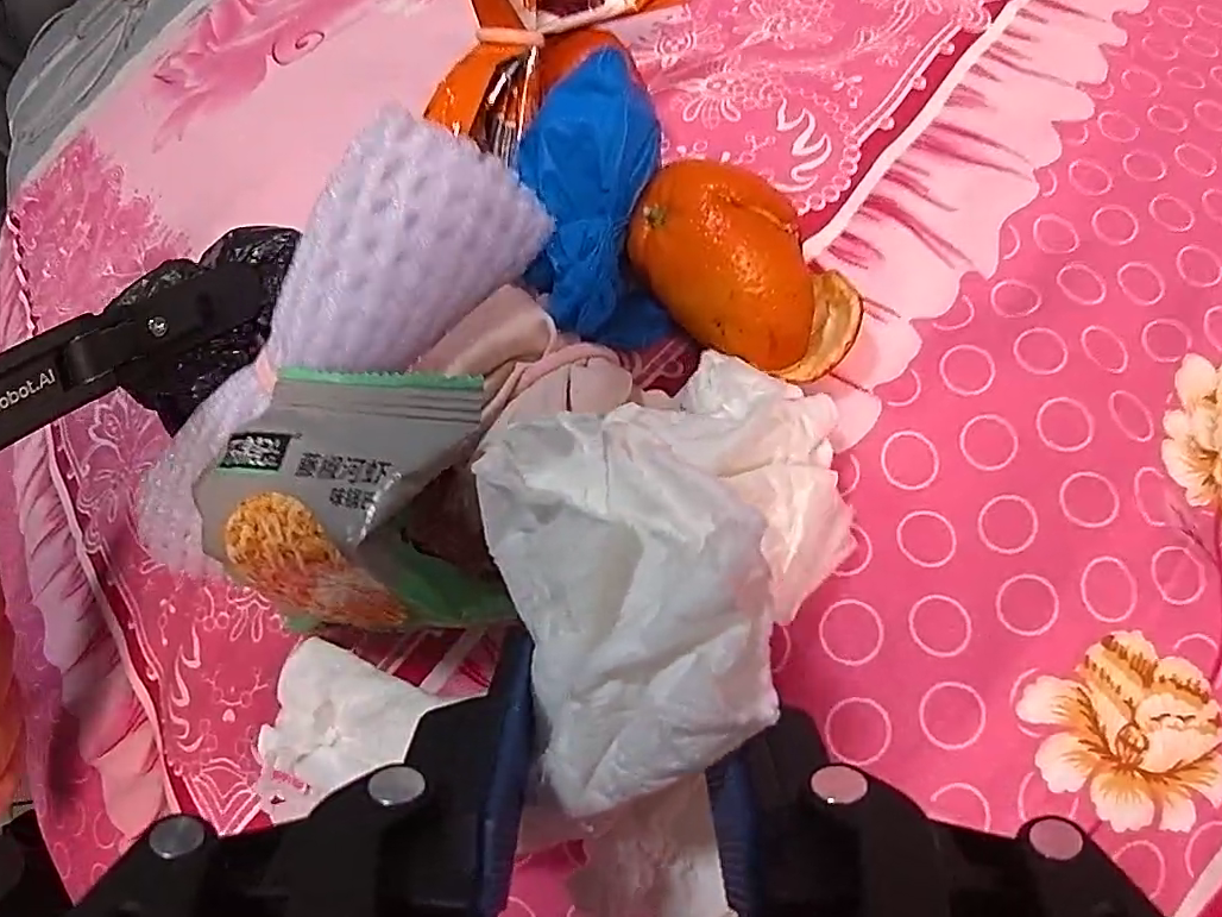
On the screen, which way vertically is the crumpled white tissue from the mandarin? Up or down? down
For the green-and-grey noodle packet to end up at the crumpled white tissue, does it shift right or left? right
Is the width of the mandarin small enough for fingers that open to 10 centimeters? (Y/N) Y
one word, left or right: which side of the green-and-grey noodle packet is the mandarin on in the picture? right
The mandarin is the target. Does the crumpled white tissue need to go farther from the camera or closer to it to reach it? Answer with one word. farther
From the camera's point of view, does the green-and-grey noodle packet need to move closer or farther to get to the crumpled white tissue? closer
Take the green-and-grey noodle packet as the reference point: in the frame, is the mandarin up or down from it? up
